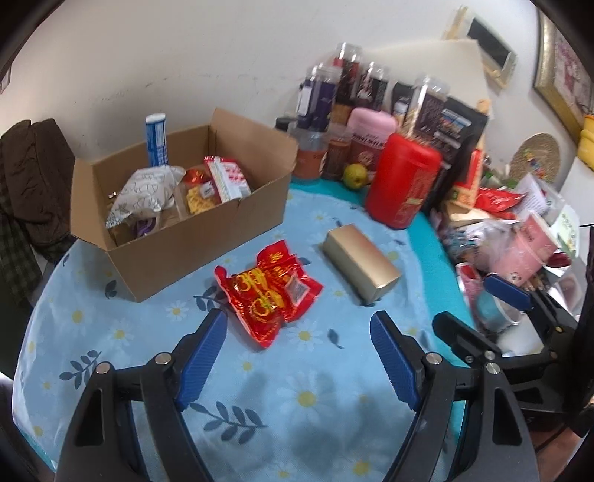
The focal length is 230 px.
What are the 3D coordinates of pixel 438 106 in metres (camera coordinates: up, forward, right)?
(0.214, 0.239, 0.212)

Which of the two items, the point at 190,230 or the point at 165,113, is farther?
the point at 165,113

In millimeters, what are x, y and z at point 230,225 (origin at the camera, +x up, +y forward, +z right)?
(28, 246, -73)

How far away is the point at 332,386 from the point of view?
18.5 centimetres

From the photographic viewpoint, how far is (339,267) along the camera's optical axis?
11.20 inches

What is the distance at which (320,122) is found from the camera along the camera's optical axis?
340 millimetres

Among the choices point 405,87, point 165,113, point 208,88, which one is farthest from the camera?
point 165,113

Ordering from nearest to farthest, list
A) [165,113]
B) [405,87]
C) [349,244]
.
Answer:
[349,244] → [405,87] → [165,113]

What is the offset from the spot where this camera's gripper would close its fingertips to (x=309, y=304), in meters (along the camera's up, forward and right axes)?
(-0.016, 0.076, 0.012)

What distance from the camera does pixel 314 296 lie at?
0.204 metres

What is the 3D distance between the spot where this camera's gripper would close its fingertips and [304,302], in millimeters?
77

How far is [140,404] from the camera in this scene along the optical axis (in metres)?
0.133

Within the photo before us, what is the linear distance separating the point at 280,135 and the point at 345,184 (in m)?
0.211

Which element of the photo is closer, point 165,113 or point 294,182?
point 294,182

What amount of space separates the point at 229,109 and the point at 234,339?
1.863 feet

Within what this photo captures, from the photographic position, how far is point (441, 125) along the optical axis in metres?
0.327

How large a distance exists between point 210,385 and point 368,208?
1.181 feet

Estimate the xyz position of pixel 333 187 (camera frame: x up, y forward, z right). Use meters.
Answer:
(0.128, 0.448, 0.077)

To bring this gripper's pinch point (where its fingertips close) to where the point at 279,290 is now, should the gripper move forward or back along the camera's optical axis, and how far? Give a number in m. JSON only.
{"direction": "forward", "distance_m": 0.097}

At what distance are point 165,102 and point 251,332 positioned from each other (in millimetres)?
678

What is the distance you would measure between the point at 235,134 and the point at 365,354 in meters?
0.360

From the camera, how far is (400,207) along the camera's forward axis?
13.52 inches

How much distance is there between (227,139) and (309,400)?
1.277 ft

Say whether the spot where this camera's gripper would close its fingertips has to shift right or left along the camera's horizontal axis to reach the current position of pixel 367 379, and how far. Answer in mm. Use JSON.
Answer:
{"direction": "right", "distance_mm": 71}

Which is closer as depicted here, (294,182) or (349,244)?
(349,244)

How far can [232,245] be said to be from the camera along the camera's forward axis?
27.7cm

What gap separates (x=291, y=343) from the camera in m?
0.212
